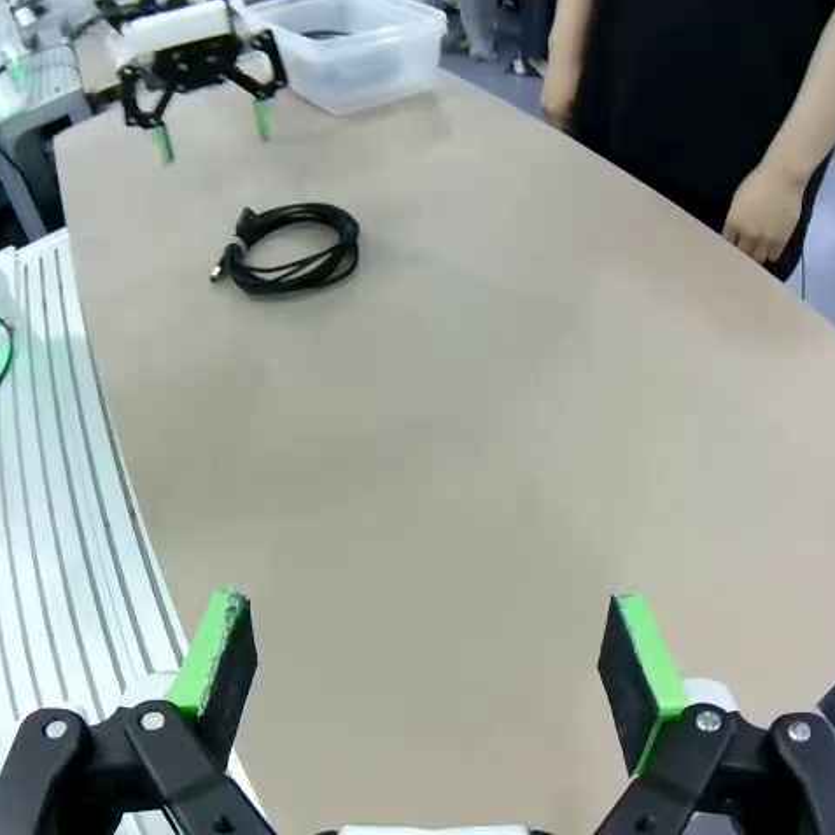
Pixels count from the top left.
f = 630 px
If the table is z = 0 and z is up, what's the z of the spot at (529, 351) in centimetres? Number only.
0.0
